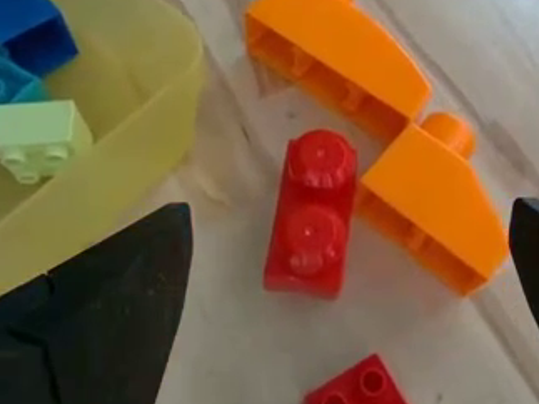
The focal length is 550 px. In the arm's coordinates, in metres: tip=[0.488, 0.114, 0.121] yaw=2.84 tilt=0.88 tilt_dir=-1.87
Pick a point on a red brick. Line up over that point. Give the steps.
Red brick: pixel (316, 212)
Going straight down, the gripper lands at: (341, 340)
Gap right in the picture ≈ -0.010 m
Gap up in the picture ≈ 0.039 m
Picture right, in the arm's axes = (cos(yaw), sin(yaw)) = (cos(2.84), sin(2.84)) = (-0.955, 0.297)
Picture up, in the arm's axes = (-sin(yaw), cos(yaw)) = (-0.297, -0.955)
Move = gap right * picture right + gap up * picture up = -0.010 * (-0.955, 0.297) + 0.039 * (-0.297, -0.955) = (-0.002, -0.040) m
New position = tip + move = (0.488, 0.114) + (-0.002, -0.040) = (0.486, 0.074) m
Length of the move = sqrt((-0.002)^2 + (-0.040)^2) = 0.040 m
Lined up before the move (within 0.02 m)? 0.040 >= 0.02, so no
